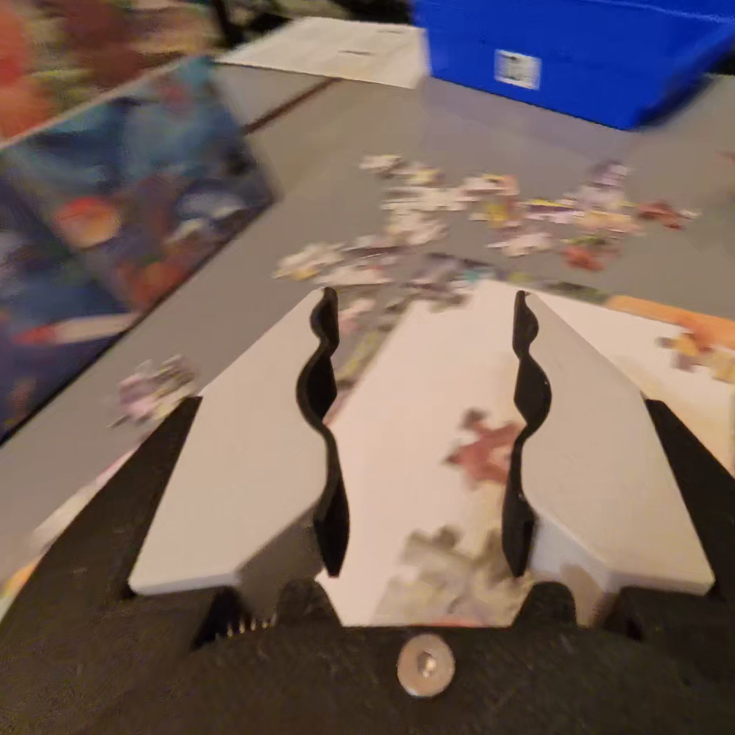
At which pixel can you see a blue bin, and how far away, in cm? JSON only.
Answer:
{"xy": [573, 36], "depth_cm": 38.8}

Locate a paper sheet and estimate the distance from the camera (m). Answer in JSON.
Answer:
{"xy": [334, 49], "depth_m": 0.643}

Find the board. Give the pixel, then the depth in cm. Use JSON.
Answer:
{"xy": [419, 399], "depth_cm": 25.4}

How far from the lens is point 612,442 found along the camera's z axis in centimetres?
7.8

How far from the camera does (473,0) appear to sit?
0.438 meters

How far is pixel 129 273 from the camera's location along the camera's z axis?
0.319 m

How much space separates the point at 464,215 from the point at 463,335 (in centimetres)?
12.8

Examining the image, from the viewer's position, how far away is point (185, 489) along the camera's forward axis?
0.080 meters

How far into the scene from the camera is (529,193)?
365 millimetres

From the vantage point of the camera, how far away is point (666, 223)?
316mm

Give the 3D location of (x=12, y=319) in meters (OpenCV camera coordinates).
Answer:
(-0.180, -0.027, 0.277)

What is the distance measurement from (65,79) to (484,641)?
346mm

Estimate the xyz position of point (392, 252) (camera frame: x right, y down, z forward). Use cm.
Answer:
(2.1, -8.4, 34.0)

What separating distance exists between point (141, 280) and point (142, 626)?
0.982 ft

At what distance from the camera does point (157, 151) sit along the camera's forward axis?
1.064 feet

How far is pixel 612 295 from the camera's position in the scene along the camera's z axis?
28.1cm

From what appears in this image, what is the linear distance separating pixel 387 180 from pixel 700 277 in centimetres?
25.6
